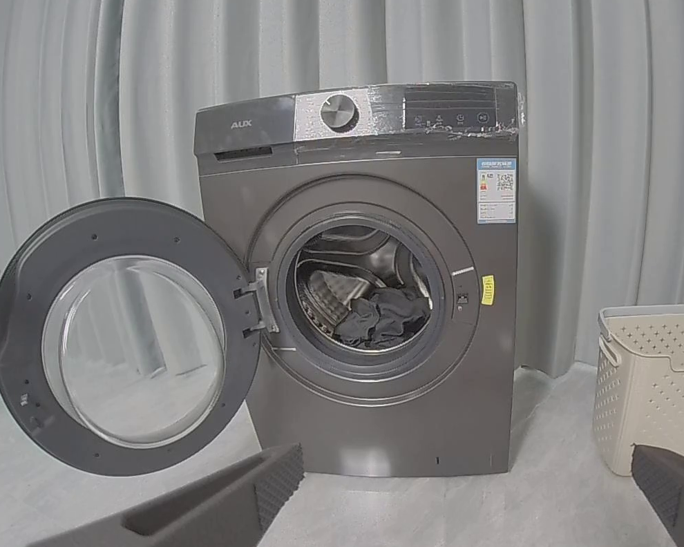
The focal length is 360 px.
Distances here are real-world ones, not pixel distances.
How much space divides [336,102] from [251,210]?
247 mm

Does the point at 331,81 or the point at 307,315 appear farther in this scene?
the point at 331,81

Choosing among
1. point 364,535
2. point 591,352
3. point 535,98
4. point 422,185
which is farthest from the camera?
point 591,352

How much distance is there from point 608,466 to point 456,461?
379 mm

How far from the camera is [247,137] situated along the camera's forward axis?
2.078 feet

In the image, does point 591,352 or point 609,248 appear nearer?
point 609,248

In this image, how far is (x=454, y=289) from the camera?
24.35 inches

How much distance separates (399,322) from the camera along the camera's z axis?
0.800 m

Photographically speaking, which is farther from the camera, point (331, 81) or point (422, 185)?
point (331, 81)

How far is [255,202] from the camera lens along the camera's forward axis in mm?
670

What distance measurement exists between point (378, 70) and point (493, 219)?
697 mm

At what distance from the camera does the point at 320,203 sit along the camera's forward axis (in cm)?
64.4

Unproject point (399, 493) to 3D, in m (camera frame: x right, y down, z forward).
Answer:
(0.105, 0.504, 0.746)

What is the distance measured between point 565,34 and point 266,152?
0.846 m

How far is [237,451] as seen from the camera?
978mm

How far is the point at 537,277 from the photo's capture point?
990mm

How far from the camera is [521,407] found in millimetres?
935

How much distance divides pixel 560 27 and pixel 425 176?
698 millimetres

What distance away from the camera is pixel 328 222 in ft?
2.113

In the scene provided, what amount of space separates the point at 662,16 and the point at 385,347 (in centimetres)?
121.6

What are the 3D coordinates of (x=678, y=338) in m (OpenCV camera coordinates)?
(0.845, 0.181, 0.648)

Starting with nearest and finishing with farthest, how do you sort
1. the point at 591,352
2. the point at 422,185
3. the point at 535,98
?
the point at 422,185
the point at 535,98
the point at 591,352

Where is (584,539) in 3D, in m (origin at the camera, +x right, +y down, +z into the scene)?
(0.429, 0.538, 0.491)
